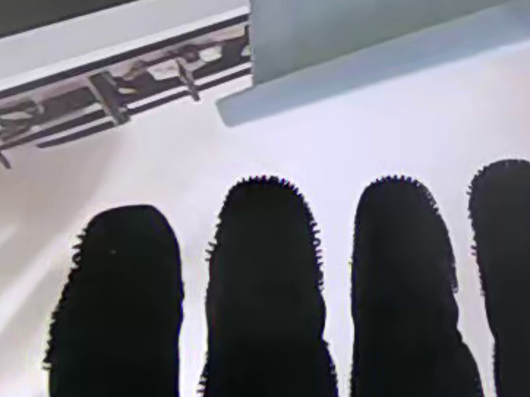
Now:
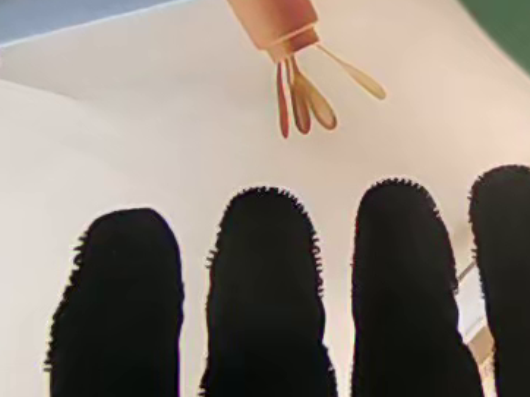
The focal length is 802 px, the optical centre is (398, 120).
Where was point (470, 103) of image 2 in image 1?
out of view
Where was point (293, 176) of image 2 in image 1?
out of view
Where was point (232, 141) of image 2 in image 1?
out of view
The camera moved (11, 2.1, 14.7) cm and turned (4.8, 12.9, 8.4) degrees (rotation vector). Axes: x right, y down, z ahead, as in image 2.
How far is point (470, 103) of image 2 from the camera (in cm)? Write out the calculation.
In image 1: out of view, so can't triangulate
Depth by eye ~ 82.9 cm
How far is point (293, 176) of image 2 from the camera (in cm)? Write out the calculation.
In image 1: out of view, so can't triangulate
Depth by eye ~ 65.6 cm
